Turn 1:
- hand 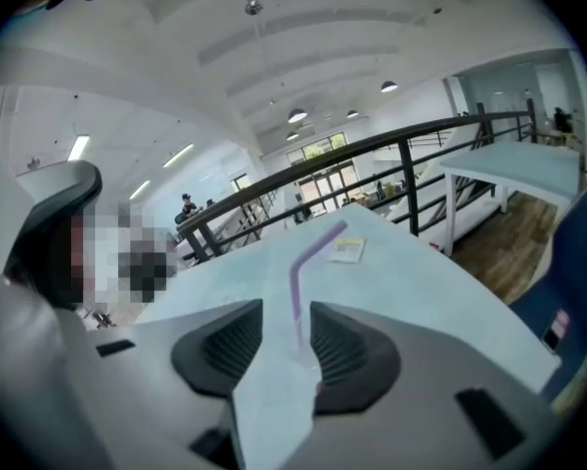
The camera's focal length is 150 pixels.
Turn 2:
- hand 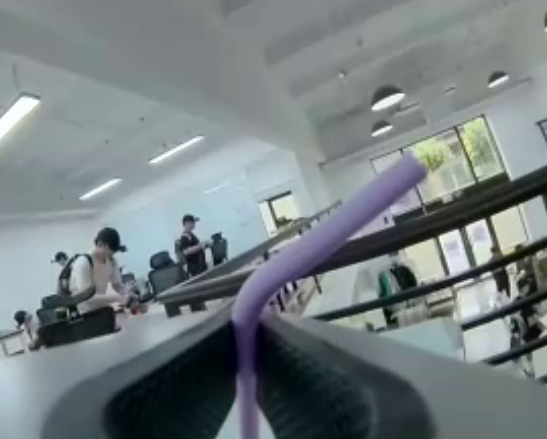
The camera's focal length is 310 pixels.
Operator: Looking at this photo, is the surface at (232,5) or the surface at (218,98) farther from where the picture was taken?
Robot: surface at (232,5)
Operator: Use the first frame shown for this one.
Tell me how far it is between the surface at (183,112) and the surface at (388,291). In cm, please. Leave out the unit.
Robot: 219.0
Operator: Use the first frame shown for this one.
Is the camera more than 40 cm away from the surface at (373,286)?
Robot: Nope
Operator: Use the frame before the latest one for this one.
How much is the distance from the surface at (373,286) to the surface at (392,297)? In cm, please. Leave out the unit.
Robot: 4.8
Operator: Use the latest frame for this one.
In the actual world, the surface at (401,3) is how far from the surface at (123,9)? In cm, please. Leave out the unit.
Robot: 414.4
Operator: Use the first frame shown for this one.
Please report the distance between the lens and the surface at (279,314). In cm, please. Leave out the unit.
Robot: 31.5
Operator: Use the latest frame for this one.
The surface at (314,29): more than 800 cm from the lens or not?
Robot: Nope
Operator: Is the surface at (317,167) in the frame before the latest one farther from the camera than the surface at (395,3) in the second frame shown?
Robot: Nope
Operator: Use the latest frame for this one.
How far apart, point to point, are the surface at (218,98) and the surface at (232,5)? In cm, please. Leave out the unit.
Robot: 163.7
